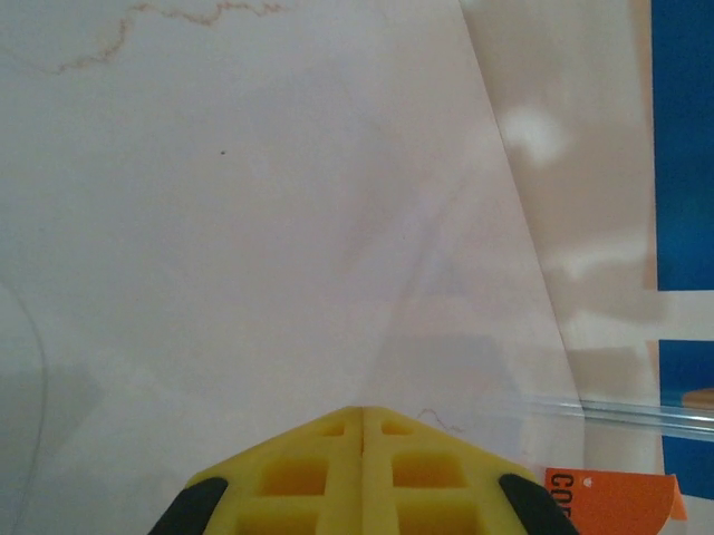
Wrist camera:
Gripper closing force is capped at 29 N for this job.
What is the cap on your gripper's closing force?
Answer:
My closing force is capped at 29 N.
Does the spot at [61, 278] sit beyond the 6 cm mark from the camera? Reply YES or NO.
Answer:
YES
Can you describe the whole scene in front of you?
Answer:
A pale surface with faint brownish veins fills most of the view, and a pair of yellow fingers with dark parts at their sides reaches in from the bottom. On the right, a whitish area carries blue blocks, with a clear, shiny strip crossing it. An orange piece with dark lettering sits near the bottom right corner.
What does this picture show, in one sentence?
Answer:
It shows my yellow gripper fingers over a pale, marble-like surface, with an orange label-like piece and blue printed areas along the right side.
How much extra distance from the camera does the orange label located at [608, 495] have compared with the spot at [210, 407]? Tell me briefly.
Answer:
By about 32.8 cm.
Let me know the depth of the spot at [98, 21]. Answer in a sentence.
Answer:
I'd say 10.8 cm.
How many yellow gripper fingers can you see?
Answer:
I can see two yellow fingers.
